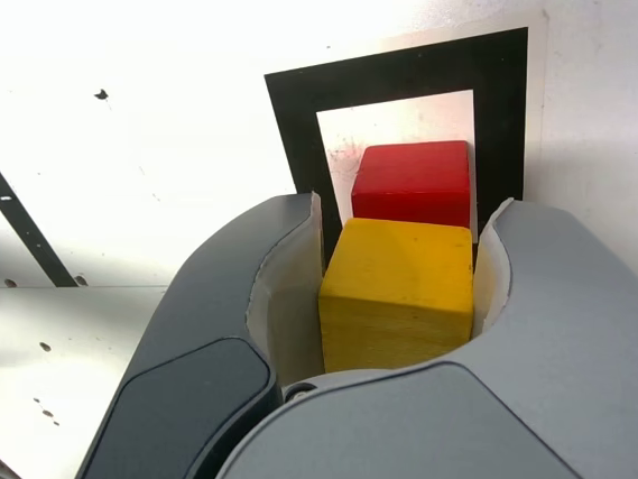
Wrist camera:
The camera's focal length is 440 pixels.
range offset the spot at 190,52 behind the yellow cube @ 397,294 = 2.8 inches
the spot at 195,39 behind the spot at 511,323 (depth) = 4.2 inches
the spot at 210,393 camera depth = 2.6 inches
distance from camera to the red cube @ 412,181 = 6.0 inches
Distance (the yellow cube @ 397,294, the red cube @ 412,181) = 2.3 inches
